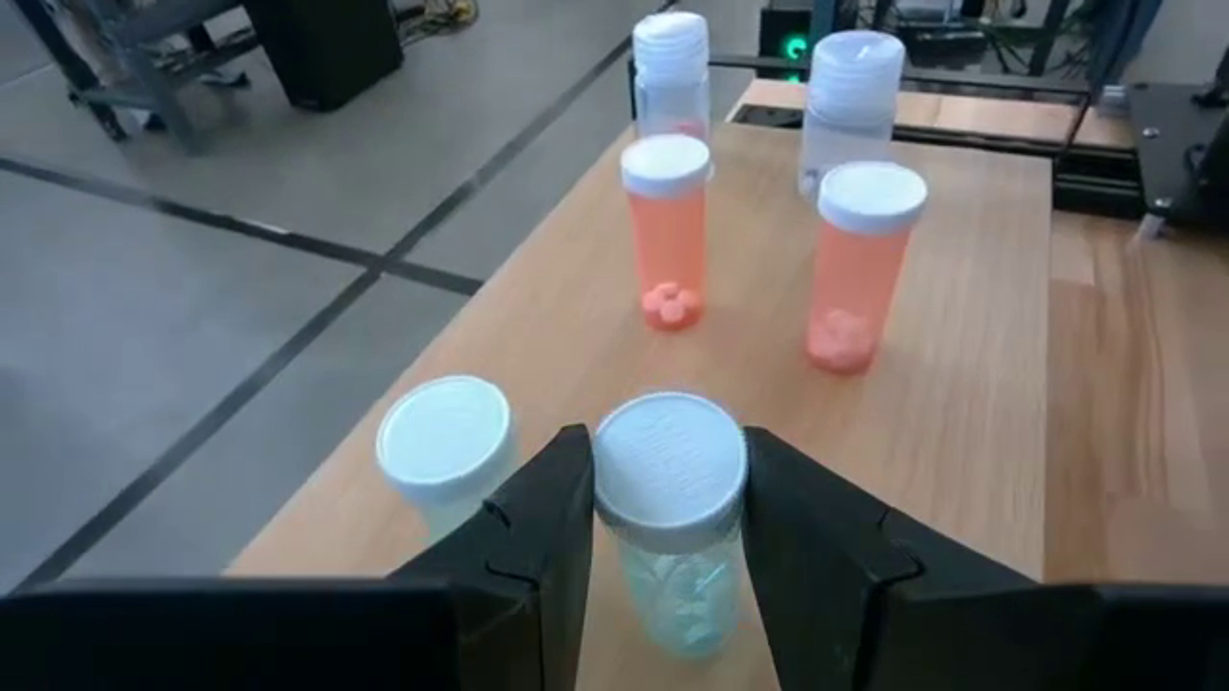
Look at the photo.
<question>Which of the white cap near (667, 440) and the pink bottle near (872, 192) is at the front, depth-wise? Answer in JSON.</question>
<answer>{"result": "white cap"}</answer>
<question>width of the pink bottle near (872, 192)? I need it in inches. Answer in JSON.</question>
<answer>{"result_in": 0.9}</answer>
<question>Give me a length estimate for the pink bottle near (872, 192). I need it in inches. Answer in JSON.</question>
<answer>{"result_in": 2.5}</answer>
